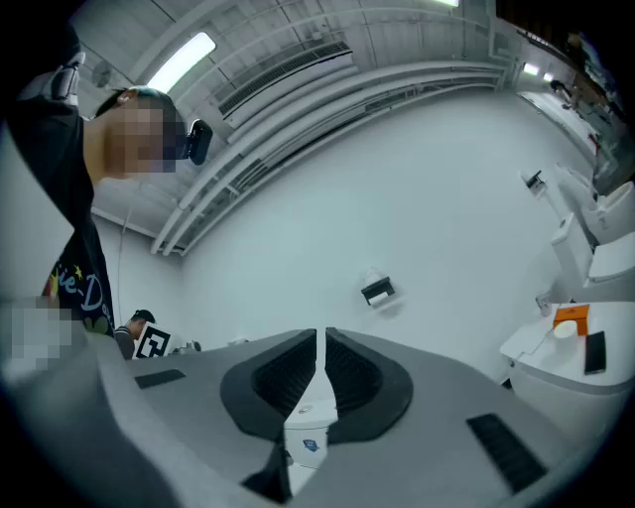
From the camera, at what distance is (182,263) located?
173.5cm

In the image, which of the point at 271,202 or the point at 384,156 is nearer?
the point at 384,156

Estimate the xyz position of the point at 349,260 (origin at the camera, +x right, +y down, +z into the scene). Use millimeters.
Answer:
(197, 49, 948)

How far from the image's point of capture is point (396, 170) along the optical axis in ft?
3.284

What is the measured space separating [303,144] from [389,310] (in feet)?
5.250

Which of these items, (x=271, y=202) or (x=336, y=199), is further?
(x=271, y=202)

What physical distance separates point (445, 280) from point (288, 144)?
5.484 feet

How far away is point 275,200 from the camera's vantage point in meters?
1.339

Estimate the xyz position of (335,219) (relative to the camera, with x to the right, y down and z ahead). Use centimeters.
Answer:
(12.1, -23.9, 106.3)

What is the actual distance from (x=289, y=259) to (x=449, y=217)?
1.157 meters

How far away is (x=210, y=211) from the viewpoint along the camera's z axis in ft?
5.282

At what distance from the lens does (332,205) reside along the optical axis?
3.621 ft

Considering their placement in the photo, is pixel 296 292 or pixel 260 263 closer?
pixel 296 292

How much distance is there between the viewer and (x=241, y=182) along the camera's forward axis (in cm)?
137.2

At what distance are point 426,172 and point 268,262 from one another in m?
1.419

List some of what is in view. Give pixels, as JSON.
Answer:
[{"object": "holder", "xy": [377, 293]}]

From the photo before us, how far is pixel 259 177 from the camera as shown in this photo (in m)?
1.405

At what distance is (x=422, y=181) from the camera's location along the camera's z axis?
90.9cm
